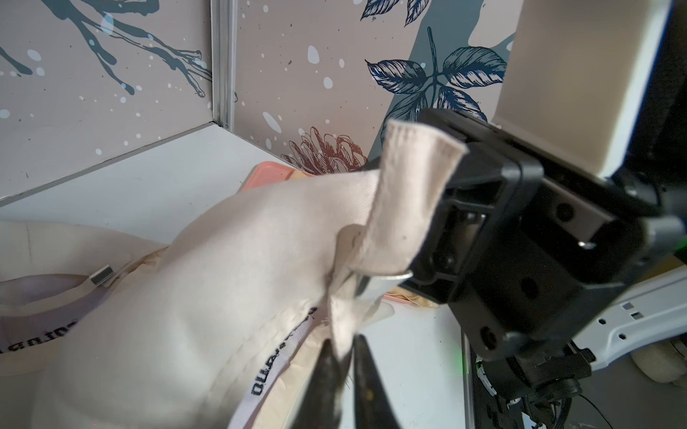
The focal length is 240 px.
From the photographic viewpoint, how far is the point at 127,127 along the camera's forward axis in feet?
1.63

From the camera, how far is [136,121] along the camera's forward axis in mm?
513

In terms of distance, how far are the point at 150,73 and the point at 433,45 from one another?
1.896ft

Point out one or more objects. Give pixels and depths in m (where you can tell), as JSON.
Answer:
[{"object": "white desk", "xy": [149, 192], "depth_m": 0.431}, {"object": "printed sweatband", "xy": [275, 367]}, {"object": "cream cap", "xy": [223, 279]}, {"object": "buckle", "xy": [398, 277]}]

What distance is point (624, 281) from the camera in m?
0.07

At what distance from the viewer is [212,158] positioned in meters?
0.55

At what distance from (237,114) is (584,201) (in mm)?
771

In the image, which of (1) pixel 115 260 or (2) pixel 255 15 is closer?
(1) pixel 115 260

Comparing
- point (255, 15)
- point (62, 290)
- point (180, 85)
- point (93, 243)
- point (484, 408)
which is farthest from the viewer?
point (180, 85)

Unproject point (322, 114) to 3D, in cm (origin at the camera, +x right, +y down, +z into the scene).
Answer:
(-4.9, -22.5, 60.7)

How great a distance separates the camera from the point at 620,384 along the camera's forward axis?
0.46 meters

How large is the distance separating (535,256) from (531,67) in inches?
2.66

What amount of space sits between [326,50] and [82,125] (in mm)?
478

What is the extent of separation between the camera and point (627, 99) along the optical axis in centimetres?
6.7

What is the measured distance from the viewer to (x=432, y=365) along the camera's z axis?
377 millimetres

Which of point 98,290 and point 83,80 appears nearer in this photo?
point 98,290

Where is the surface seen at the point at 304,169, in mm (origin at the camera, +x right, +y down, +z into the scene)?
(-110, -112, 711)

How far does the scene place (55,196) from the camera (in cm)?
37.2
